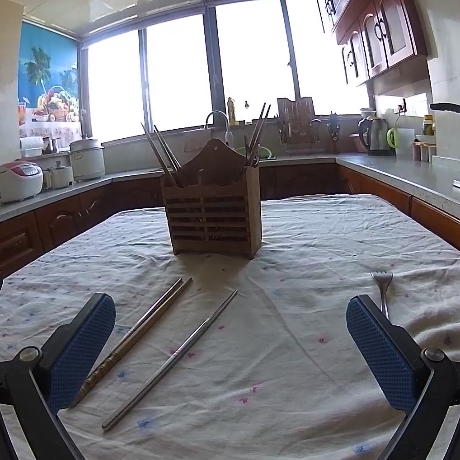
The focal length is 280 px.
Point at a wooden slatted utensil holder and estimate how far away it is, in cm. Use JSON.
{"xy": [214, 215], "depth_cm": 42.5}
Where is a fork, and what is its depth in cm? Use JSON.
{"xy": [382, 278], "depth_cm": 28.4}
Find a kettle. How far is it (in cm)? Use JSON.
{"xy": [372, 129], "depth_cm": 145.5}
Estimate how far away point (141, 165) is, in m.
2.289
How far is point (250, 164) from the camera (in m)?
0.429
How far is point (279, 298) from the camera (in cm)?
30.1
